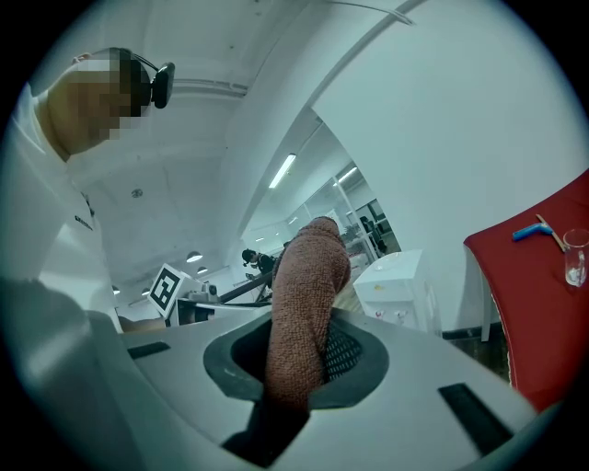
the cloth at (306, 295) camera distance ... 7.2 cm
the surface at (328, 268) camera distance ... 8.4 cm
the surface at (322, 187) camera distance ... 336.1 cm
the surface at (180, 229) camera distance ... 355.1 cm
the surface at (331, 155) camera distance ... 283.4 cm
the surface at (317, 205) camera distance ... 376.0 cm
